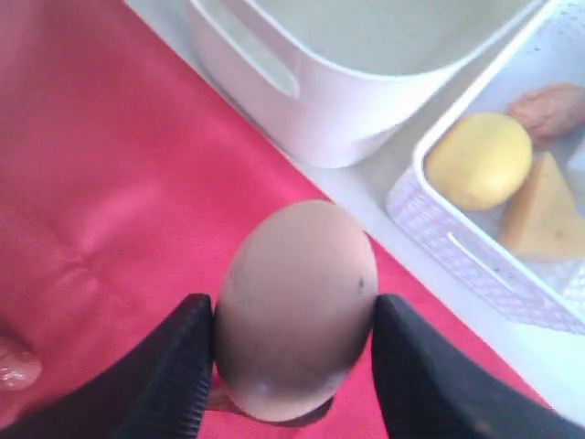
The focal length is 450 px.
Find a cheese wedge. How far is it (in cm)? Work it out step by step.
Position in the image: (541, 228)
Edges: (541, 156), (541, 261)
Span in pixels = 261 - 156 = 105 px
Actual span ≈ 6.7 cm
Distance = focal length · actual span / span in pixels = 450 · 6.7 / 105 = 28.7 cm
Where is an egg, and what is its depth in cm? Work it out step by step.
Position in the image: (295, 308)
Edges: (259, 419), (331, 204)
Span in pixels = √((331 - 259)² + (419 - 204)²) = 227 px
Actual span ≈ 5.6 cm
Distance = focal length · actual span / span in pixels = 450 · 5.6 / 227 = 11.1 cm
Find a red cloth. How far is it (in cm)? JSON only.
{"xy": [137, 182], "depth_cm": 29.5}
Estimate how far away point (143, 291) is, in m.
0.280
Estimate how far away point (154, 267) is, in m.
0.284
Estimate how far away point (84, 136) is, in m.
0.300
